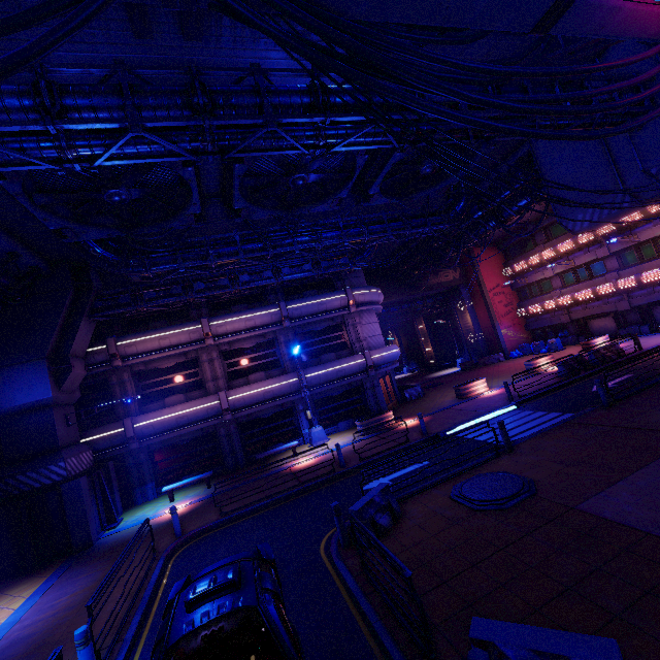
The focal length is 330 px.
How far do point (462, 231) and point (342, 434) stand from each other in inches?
678

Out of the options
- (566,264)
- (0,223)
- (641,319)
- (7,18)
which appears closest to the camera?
(7,18)

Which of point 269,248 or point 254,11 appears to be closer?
point 254,11

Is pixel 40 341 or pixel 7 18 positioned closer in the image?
pixel 7 18

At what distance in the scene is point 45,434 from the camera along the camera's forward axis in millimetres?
14617

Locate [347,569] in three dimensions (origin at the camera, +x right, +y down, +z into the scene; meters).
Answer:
(0.38, 5.34, 7.35)

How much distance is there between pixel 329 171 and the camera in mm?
13547

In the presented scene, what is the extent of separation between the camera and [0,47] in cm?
691

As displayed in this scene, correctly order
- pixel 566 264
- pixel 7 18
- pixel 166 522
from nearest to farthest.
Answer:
pixel 7 18, pixel 166 522, pixel 566 264

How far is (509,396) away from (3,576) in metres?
23.5

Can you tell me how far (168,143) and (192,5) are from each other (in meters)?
3.57

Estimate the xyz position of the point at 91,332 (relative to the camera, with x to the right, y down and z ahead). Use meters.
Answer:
(-12.49, 0.13, 17.27)

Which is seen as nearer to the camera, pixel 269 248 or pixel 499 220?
pixel 269 248

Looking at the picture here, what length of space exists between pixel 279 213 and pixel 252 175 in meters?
2.45

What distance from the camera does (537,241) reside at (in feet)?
108

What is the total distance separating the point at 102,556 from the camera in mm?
12203

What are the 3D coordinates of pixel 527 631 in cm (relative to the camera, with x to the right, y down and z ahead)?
(228, 349, 381)

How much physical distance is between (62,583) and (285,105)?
15787mm

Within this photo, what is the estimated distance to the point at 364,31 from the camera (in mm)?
3662

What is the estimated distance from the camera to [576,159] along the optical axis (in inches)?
589

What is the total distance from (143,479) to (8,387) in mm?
8142

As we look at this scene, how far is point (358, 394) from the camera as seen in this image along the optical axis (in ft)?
77.0

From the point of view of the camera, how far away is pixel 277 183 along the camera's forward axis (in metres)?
12.9
